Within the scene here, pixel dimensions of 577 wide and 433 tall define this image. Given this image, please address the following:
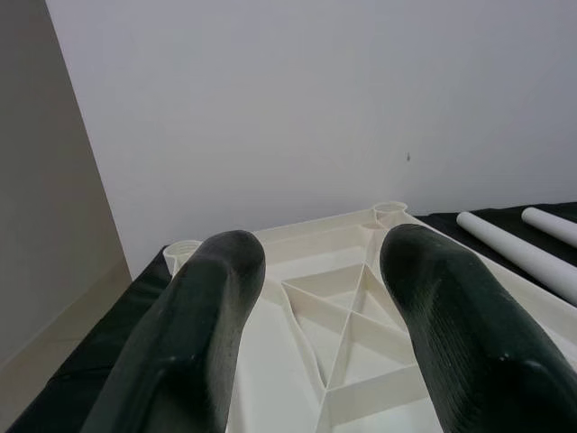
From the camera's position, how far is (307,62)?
1.775 feet

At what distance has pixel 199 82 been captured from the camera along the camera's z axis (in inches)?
21.58

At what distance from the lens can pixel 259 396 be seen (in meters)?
0.282

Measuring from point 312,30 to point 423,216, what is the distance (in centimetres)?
33.4

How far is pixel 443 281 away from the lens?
0.072m

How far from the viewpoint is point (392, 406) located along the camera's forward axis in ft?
0.865

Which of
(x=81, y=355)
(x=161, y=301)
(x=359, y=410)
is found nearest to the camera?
(x=161, y=301)

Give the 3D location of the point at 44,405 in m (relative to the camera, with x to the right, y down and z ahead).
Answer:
(-0.212, 0.162, 0.310)

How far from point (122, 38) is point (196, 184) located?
9.32 inches

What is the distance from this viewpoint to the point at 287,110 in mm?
565

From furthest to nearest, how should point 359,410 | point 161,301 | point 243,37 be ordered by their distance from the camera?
point 243,37, point 359,410, point 161,301

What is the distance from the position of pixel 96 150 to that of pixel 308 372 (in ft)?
1.613

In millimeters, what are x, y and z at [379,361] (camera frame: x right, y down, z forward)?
(73, 123, 309)

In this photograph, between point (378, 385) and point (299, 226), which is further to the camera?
point (299, 226)

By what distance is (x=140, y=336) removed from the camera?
0.062 m

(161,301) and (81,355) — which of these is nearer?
(161,301)

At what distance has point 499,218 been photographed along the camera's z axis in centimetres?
56.2

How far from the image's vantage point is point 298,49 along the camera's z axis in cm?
53.4

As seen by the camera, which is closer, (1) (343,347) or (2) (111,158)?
(1) (343,347)

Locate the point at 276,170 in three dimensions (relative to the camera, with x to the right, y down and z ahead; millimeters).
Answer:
(-27, -73, 596)

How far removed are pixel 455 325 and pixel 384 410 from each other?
233mm

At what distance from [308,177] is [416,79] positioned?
21.9cm

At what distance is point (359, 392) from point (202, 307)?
24.5cm
